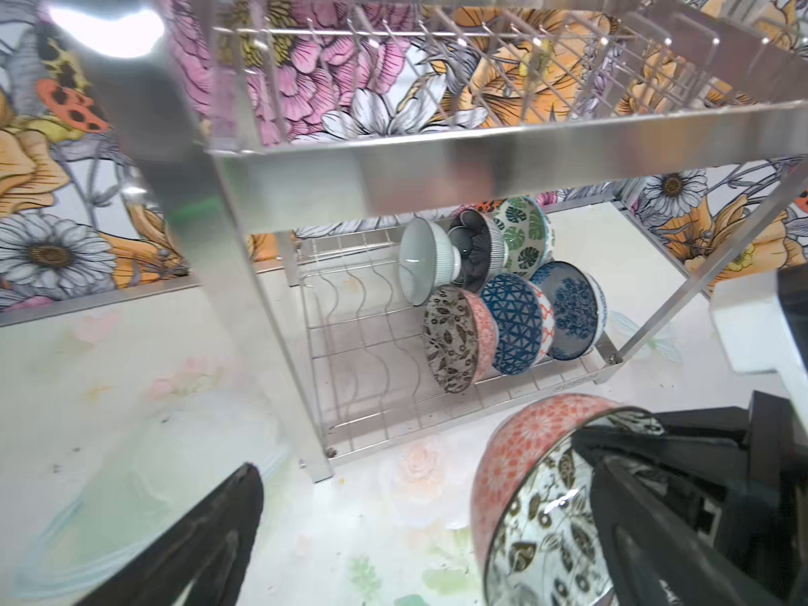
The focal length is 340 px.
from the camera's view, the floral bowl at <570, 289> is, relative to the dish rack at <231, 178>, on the right.
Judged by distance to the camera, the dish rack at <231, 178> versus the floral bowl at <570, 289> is closer.
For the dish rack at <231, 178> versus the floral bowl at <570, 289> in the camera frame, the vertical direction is up.
